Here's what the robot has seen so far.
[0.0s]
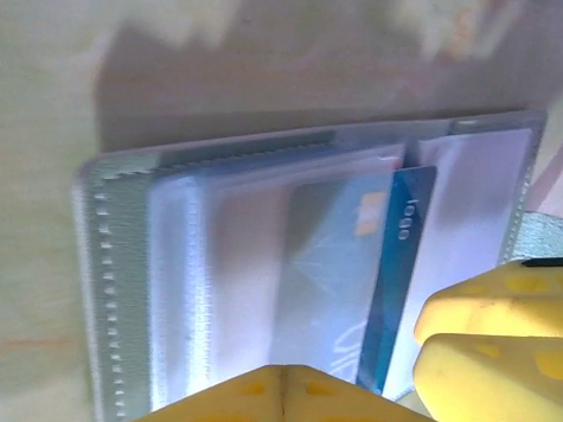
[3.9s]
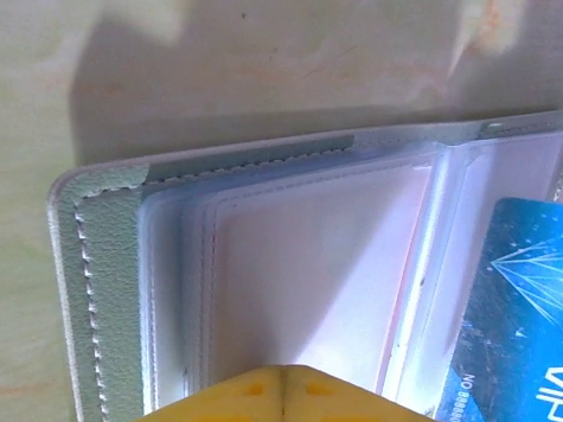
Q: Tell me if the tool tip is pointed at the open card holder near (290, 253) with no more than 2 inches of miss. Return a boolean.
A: true
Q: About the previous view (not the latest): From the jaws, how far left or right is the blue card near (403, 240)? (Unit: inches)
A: right: 1.3 inches
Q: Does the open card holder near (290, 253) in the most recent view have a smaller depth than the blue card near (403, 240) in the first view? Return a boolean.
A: true
